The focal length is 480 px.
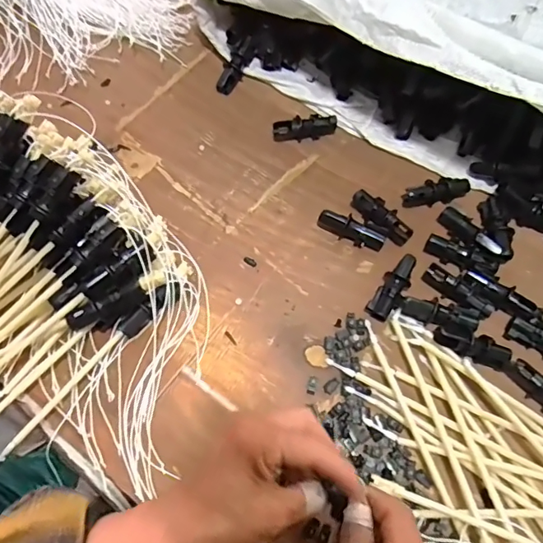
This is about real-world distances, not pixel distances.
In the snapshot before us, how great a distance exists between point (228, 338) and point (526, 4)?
40.5cm

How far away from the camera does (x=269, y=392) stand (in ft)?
1.374

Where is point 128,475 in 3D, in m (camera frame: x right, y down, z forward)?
(-0.114, 0.164, 0.387)

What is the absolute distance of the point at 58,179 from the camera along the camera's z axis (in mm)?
372

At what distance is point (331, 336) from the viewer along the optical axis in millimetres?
440

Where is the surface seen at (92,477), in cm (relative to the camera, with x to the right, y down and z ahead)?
(-14.2, 16.3, 38.3)

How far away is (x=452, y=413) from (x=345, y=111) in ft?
1.084

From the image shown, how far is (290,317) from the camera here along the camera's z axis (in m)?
0.448

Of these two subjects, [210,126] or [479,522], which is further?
[210,126]

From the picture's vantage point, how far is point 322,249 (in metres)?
0.475

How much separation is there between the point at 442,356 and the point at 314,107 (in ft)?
0.983

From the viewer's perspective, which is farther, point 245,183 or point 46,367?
point 245,183

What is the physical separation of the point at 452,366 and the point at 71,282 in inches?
13.06

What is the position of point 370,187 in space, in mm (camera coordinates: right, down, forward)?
(103, -88, 504)

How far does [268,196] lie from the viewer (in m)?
0.501

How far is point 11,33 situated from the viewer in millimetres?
565

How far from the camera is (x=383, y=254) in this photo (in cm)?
47.6

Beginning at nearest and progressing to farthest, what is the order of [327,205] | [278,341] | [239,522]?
[239,522], [278,341], [327,205]

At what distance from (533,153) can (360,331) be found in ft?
0.791

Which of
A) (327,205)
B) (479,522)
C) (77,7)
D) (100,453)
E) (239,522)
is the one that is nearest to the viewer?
(239,522)

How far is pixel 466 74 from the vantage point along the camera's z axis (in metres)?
0.389

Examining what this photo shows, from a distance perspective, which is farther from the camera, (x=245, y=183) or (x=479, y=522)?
(x=245, y=183)

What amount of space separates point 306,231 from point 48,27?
1.291 ft
